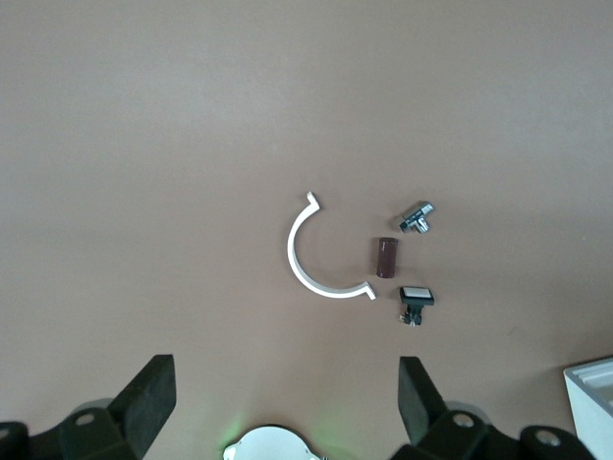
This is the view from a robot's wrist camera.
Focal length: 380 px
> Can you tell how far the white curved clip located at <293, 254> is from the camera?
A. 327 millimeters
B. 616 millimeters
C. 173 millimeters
B
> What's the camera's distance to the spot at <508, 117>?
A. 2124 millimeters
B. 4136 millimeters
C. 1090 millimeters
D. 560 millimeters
D
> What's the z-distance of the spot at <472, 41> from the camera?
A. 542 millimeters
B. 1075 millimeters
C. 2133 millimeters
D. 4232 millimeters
A
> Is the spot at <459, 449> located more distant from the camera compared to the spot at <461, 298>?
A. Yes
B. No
B
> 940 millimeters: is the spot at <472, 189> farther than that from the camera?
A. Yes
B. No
B
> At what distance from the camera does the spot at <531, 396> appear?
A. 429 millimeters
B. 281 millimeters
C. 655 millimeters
C
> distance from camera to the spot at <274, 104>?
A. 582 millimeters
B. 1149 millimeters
A
